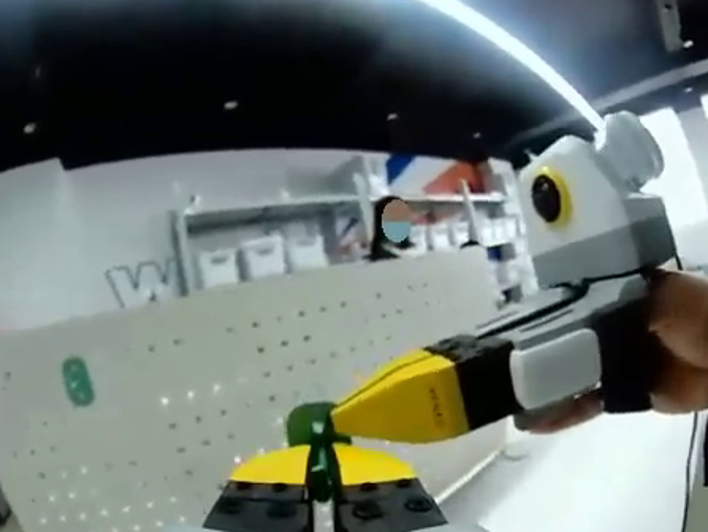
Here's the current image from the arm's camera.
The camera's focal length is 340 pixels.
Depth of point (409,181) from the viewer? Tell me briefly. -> Point (409,181) has a depth from the camera of 13.1ft.
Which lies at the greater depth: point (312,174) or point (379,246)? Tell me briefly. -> Out of point (312,174) and point (379,246), the one further from the camera is point (312,174).
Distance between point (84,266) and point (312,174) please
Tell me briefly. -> The 3D distance between point (84,266) and point (312,174) comes to 7.5ft.
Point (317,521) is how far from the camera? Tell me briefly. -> The depth of point (317,521) is 1.0ft.
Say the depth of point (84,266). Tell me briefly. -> Point (84,266) lies at roughly 6.6ft from the camera.
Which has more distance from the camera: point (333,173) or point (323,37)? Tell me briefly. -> Comparing point (323,37) with point (333,173), the object at greater depth is point (333,173).
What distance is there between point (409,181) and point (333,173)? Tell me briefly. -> Measured point to point, point (409,181) and point (333,173) are 3.5ft apart.
